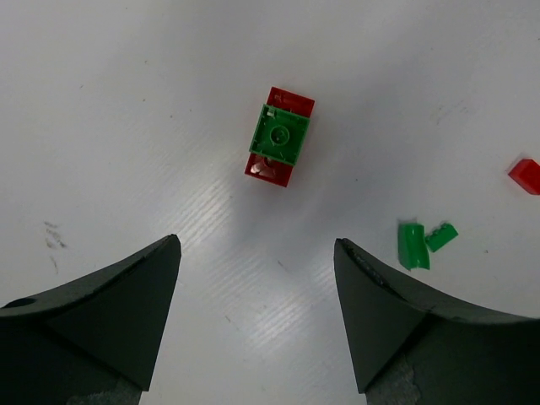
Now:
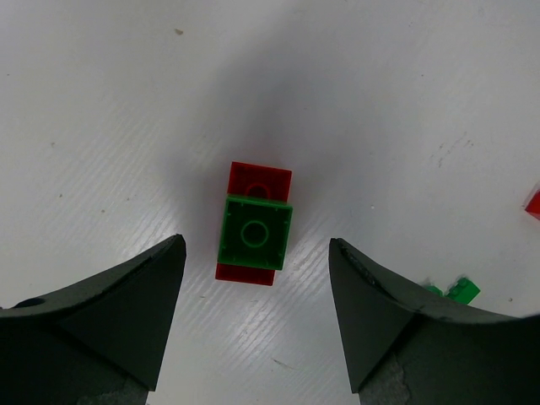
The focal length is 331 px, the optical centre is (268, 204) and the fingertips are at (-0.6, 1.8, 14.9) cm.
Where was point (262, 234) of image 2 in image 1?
[285, 136]
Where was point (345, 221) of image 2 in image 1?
[352, 156]
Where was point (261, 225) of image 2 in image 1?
[285, 129]
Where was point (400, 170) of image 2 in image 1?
[403, 123]
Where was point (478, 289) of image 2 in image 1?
[457, 233]
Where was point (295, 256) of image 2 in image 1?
[307, 177]
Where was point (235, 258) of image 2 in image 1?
[262, 151]
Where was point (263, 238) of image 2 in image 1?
[285, 139]
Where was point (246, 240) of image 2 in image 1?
[272, 139]
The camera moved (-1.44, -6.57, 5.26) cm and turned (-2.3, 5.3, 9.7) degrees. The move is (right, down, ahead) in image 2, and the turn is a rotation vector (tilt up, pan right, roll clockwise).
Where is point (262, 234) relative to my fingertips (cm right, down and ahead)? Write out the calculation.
In image 1: (285, 136)
Lens distortion: small
Corrected for the turn = (285, 136) rotated by (2.3, -5.3, -9.7) degrees = (242, 123)
Shift in y = 123 - 234 = -111 px
Pixels from centre = 123 - 204 = -81 px
Depth = (focal length * move down - pixels from centre * move ahead) / shift = (331 * (-6.57) - (-81) * 5.26) / (-111) = (-2174.67 - (-426.06)) / (-111) = -1748.61 / (-111) = 15.8 cm
Right of the camera = (x - centre x) * depth / focal length = (262 - 268) * 15.8 / 331 = -0.3 cm
Down from the camera = (y - centre y) * depth / focal length = (234 - 204) * 15.8 / 331 = 1.4 cm
Offset = (right, down, depth) - fingertips = (-0.3, 1.4, 15.8) - (-0.6, 1.8, 14.9) = (0.3, -0.4, 0.9) cm
Between the fingers? maybe
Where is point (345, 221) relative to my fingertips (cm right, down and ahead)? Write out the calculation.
In image 1: (352, 156)
Lens distortion: small
Corrected for the turn = (352, 156) rotated by (2.3, -5.3, -9.7) degrees = (310, 133)
Shift in y = 133 - 221 = -88 px
Pixels from centre = 133 - 204 = -71 px
Depth = (focal length * move down - pixels from centre * move ahead) / shift = (331 * (-6.57) - (-71) * 5.26) / (-88) = (-2174.67 - (-373.46)) / (-88) = -1801.21 / (-88) = 20.5 cm
Right of the camera = (x - centre x) * depth / focal length = (345 - 268) * 20.5 / 331 = 4.8 cm
Down from the camera = (y - centre y) * depth / focal length = (221 - 204) * 20.5 / 331 = 1.1 cm
Offset = (right, down, depth) - fingertips = (4.8, 1.1, 20.5) - (-0.6, 1.8, 14.9) = (5.4, -0.7, 5.6) cm
Between the fingers? no
